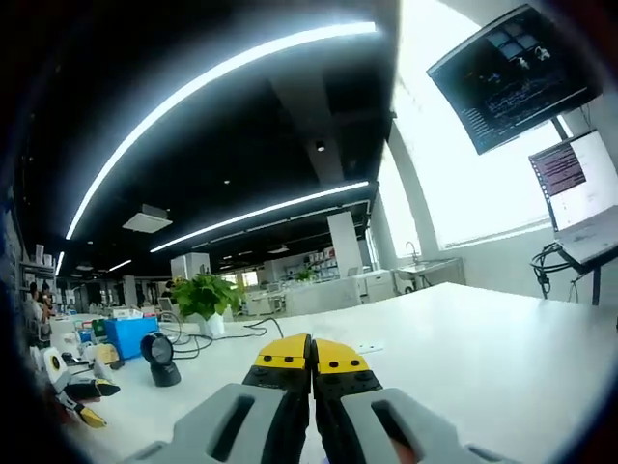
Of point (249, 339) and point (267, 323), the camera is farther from point (267, 323).
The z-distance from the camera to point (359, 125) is 2.5 m.
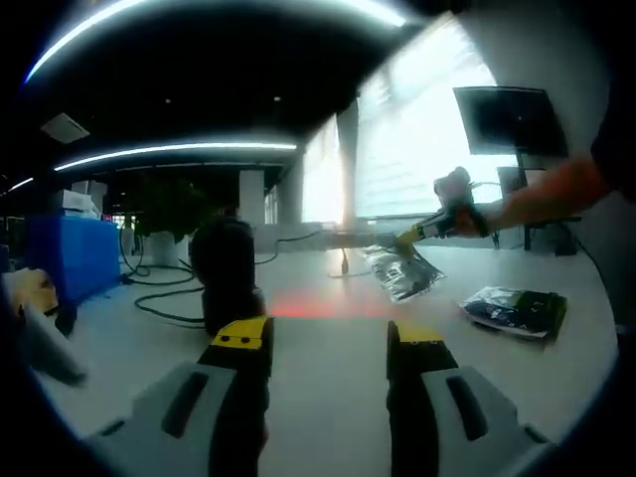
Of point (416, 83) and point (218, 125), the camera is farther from point (218, 125).
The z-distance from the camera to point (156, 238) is 0.5 m.
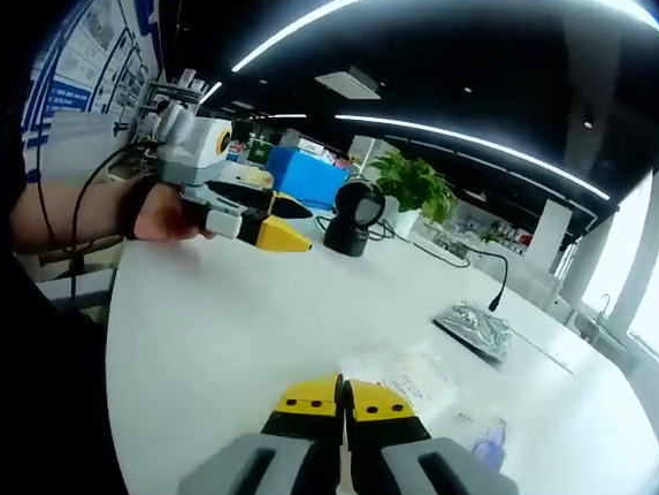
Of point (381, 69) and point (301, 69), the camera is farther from point (301, 69).
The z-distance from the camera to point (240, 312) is 0.2 m.
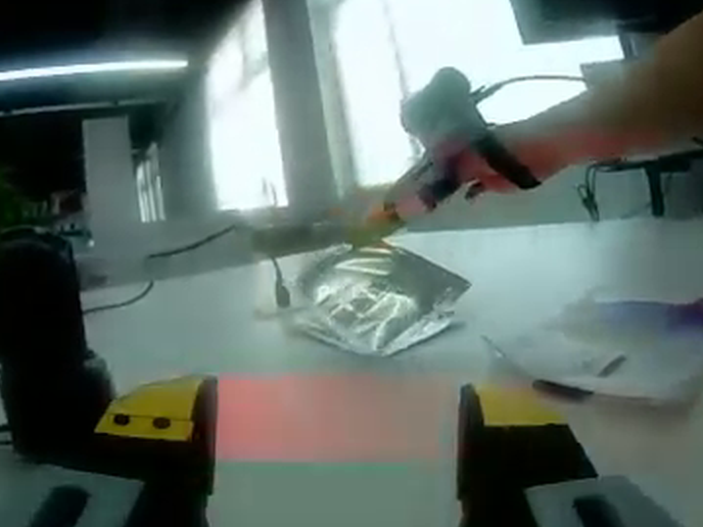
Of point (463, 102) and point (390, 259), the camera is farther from point (390, 259).
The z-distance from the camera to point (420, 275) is 0.4 m.
